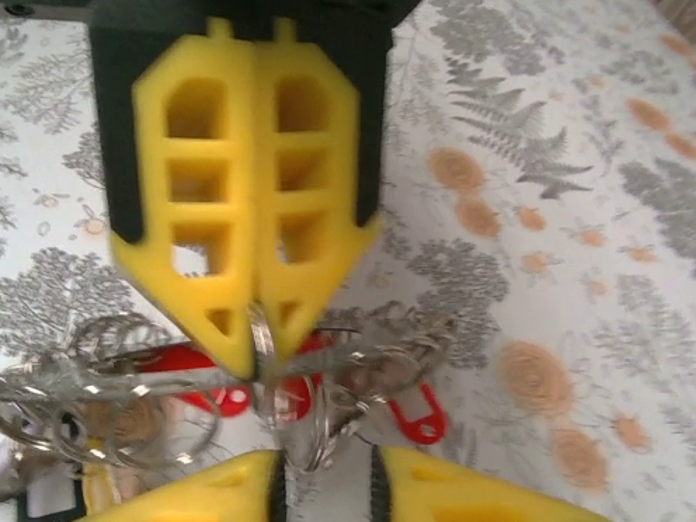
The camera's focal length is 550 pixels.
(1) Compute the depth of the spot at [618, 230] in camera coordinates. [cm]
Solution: 37.5 cm
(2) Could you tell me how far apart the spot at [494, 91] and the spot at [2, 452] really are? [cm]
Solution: 40.1 cm
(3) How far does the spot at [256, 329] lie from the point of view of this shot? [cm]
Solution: 10.3 cm
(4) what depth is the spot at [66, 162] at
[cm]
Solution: 27.5 cm
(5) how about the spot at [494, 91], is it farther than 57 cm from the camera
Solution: no
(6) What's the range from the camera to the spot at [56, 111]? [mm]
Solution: 294 mm
